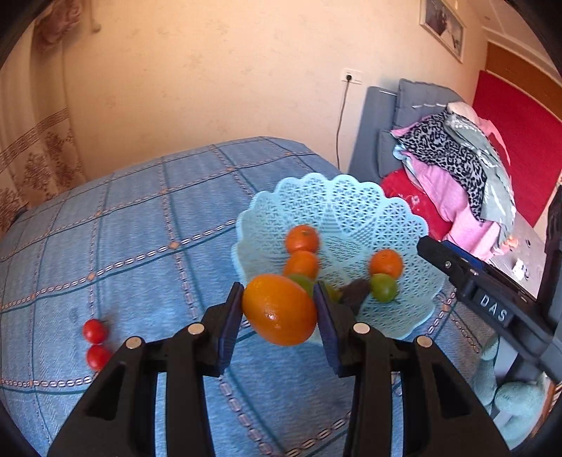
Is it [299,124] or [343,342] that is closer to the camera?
[343,342]

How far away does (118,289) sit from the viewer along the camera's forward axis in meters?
0.192

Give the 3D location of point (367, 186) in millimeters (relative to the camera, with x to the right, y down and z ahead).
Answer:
(116, -60, 264)

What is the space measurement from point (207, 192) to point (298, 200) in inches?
5.81

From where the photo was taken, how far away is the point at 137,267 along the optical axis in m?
0.216

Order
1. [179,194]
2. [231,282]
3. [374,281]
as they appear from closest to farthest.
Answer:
[374,281] < [231,282] < [179,194]

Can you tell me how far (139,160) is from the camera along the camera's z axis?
85.0 centimetres

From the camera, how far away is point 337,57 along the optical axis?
0.917 meters

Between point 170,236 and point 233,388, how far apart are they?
19.7 cm

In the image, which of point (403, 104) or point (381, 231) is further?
point (403, 104)

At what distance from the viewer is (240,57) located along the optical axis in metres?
0.749

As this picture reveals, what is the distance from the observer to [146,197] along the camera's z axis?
310mm

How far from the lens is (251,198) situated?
31.2cm

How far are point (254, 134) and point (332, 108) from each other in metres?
0.527

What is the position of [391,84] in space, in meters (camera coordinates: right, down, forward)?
(0.848, -1.108, 1.179)

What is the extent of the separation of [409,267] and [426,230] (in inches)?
1.92

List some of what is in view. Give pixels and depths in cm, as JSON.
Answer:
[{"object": "pale blue lattice basket", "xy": [351, 200], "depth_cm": 27.6}, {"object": "blue checked tablecloth", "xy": [141, 253], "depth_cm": 23.0}]

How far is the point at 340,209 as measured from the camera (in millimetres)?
279
